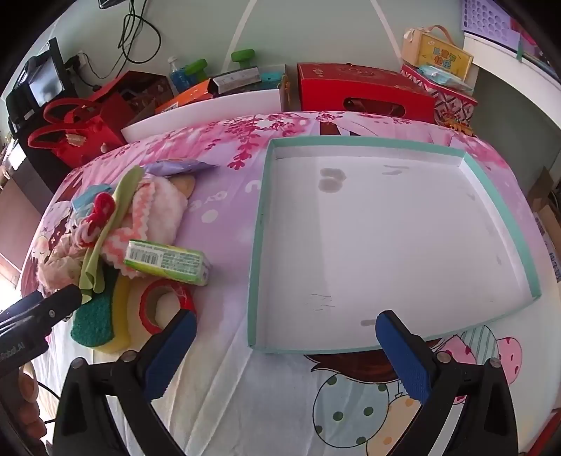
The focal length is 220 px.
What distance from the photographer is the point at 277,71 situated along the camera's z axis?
0.506 m

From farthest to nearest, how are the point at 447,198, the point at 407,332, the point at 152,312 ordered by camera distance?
the point at 447,198
the point at 152,312
the point at 407,332

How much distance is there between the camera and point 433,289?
0.154 m

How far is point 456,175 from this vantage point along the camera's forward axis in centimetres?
22.4

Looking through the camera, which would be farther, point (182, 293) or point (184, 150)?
point (184, 150)

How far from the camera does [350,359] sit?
0.455 feet

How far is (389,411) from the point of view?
111 millimetres

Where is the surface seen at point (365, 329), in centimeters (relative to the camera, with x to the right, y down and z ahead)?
(6.2, 6.2, 14.7)

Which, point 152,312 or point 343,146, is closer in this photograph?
point 152,312

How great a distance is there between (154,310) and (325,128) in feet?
1.092

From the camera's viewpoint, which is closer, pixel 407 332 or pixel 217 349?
pixel 407 332

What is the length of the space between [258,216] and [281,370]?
0.413 feet

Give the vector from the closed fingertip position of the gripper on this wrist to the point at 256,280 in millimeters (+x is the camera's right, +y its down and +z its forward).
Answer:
(-22, -12, 28)

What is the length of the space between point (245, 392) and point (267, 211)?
0.536 feet

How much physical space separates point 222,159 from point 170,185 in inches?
3.43

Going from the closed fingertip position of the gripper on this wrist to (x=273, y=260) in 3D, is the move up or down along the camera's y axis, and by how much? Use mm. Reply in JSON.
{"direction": "up", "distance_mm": 25}

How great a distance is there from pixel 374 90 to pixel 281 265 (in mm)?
449

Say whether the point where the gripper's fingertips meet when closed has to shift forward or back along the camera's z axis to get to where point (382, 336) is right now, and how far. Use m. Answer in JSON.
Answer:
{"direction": "back", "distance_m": 0.038}

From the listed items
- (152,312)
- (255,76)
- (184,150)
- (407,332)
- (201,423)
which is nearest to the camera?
(407,332)

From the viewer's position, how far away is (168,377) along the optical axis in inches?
2.70

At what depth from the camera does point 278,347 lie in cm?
14.8

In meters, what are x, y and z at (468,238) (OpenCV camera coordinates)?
(0.202, -0.010, 0.173)

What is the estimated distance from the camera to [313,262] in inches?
7.16

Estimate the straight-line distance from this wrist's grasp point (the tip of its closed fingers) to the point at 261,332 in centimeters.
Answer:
3.9

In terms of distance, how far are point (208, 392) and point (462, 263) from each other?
25.6 cm

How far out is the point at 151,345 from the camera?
0.069m

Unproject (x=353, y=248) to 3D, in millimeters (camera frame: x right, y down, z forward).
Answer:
(61, 1, 185)
